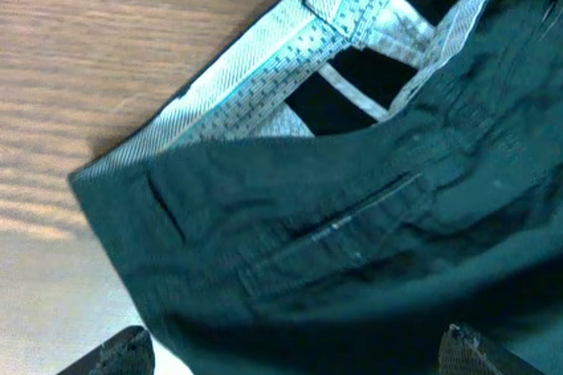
| distance camera to the black cloth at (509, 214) | 280 mm. |
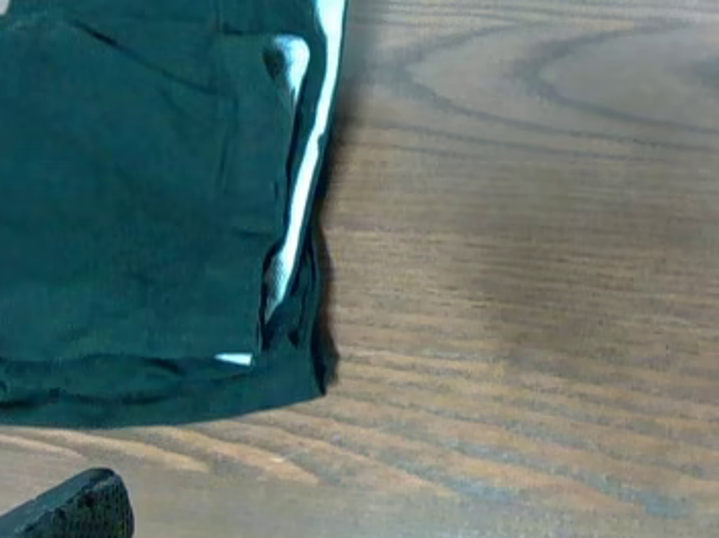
| distance camera to the black cloth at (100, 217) | 361 mm. |
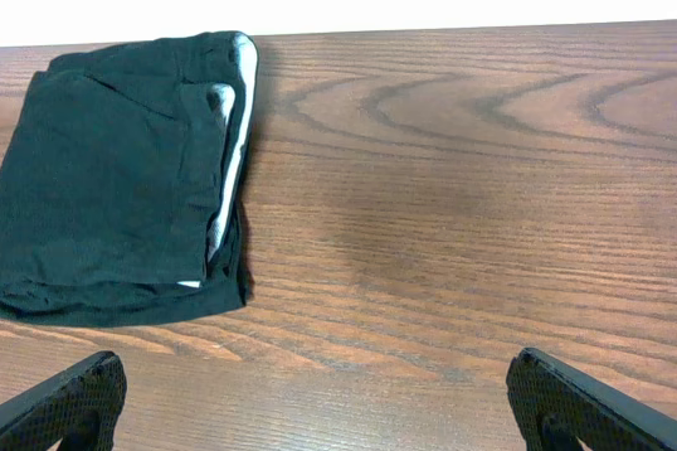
| distance camera to the black cloth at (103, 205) | 357 mm. |
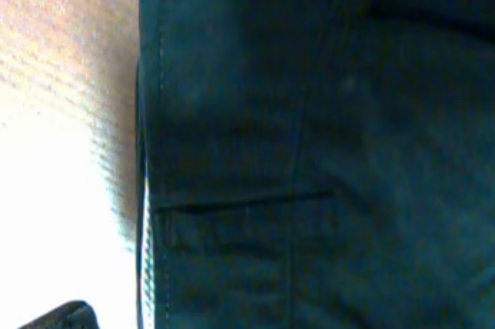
| distance camera to the black cloth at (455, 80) | 178 mm. |
